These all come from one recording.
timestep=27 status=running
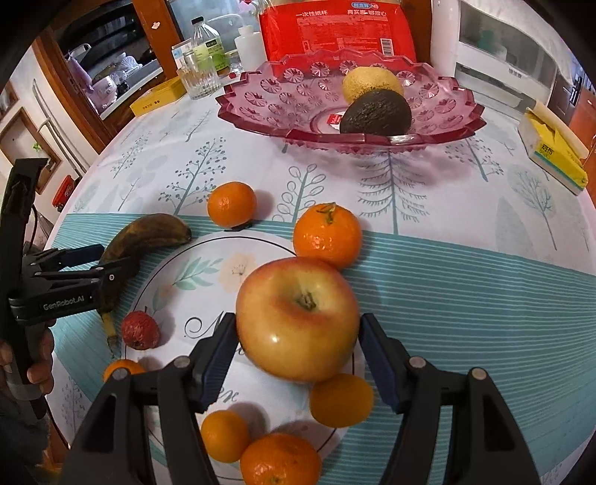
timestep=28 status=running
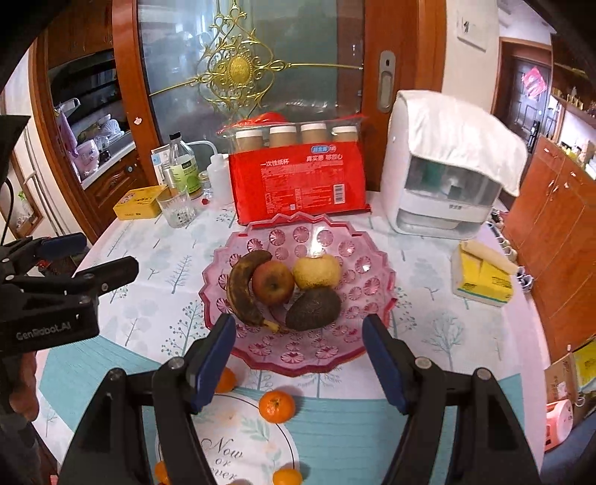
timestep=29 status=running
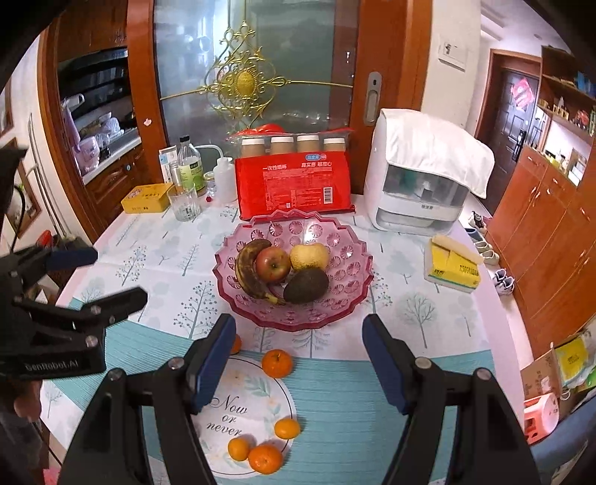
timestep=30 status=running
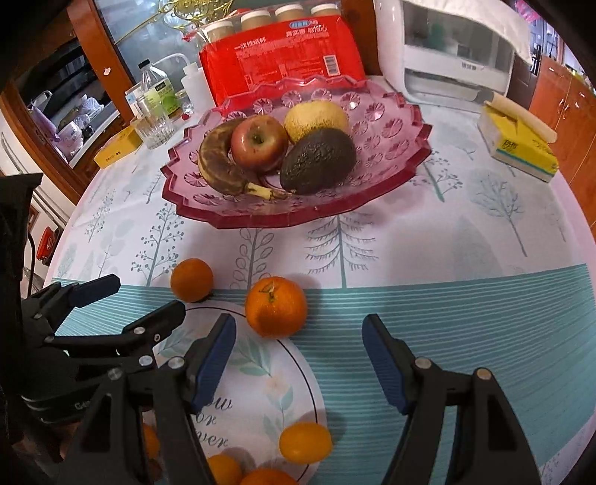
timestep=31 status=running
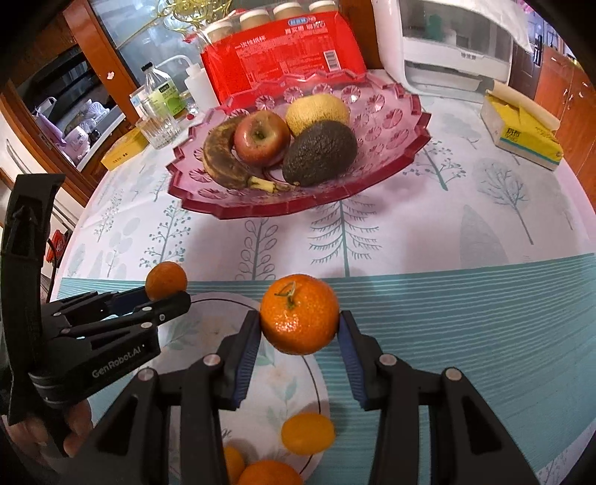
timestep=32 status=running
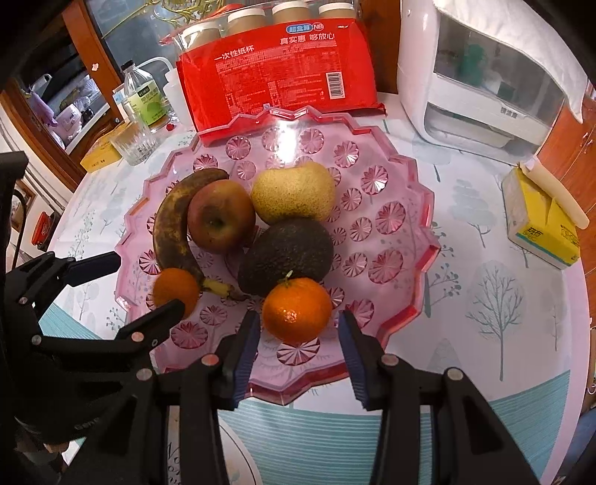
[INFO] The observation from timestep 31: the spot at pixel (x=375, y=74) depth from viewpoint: 35.8 cm
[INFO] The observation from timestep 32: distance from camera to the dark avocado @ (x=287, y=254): 15.7 cm
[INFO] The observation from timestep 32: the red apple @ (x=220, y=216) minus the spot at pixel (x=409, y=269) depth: 4.1 cm
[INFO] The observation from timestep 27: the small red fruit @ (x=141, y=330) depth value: 13.1 cm
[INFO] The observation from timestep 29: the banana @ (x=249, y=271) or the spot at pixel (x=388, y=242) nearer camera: the banana @ (x=249, y=271)
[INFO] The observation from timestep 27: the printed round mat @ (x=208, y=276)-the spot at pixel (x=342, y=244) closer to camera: the spot at pixel (x=342, y=244)
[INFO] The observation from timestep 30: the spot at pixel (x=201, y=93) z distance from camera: 36.9 cm
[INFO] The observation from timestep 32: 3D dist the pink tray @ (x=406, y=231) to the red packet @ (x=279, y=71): 26.2 cm
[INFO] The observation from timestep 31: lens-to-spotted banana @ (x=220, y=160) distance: 20.3 cm
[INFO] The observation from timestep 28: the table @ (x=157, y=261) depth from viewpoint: 43.0 cm
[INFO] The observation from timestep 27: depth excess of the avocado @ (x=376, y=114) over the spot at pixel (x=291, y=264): 5.9 cm
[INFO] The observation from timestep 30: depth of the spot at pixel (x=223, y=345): 9.6 cm
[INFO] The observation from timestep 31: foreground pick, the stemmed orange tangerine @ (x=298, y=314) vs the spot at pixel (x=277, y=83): the stemmed orange tangerine @ (x=298, y=314)
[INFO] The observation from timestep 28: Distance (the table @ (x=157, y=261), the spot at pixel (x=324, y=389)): 41.7 cm
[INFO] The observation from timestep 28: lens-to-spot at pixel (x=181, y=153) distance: 50.0 cm
